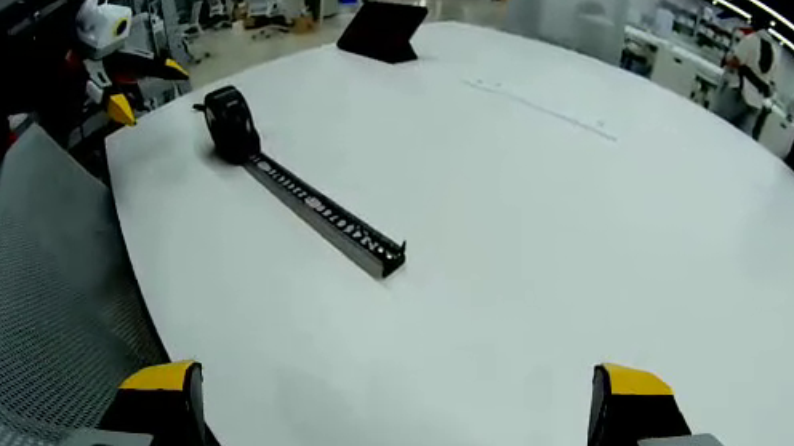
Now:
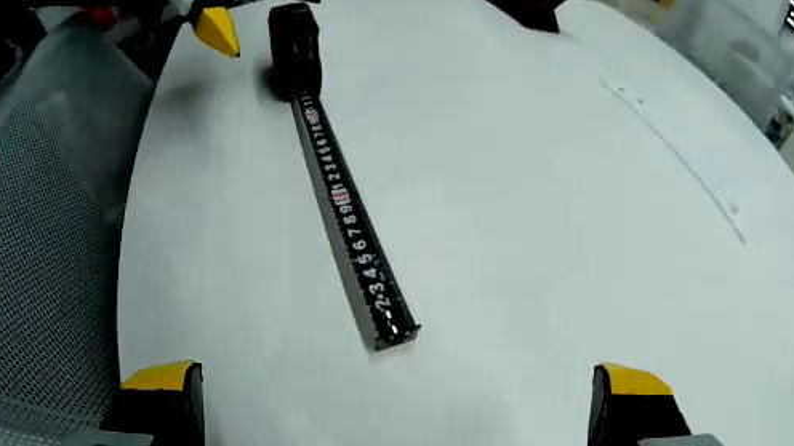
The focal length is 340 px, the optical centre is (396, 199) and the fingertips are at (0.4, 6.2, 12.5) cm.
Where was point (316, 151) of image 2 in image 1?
[281, 185]
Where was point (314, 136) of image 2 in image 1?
[274, 177]
